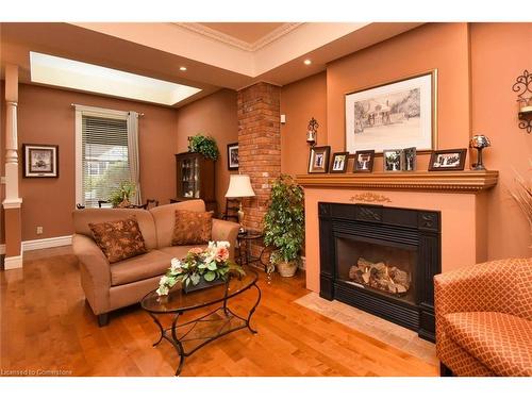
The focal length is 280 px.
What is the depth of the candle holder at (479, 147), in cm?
208.4
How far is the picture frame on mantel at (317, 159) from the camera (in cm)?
327.0
